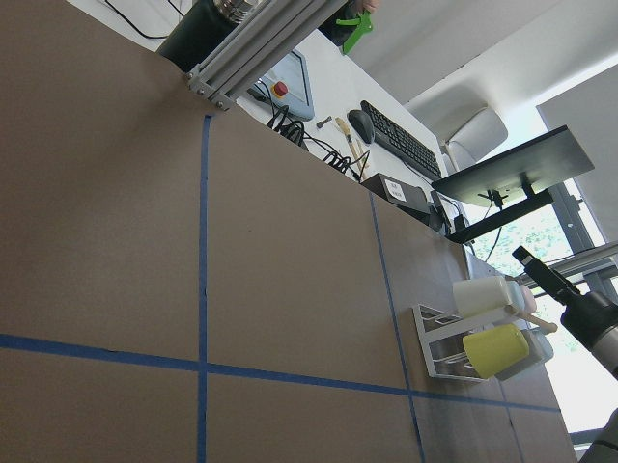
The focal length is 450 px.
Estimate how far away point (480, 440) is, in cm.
82.6
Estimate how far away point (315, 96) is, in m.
1.151
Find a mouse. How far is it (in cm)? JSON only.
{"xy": [359, 118], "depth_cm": 124.0}
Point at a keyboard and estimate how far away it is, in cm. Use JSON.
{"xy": [391, 137], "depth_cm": 139.6}
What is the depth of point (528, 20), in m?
2.072
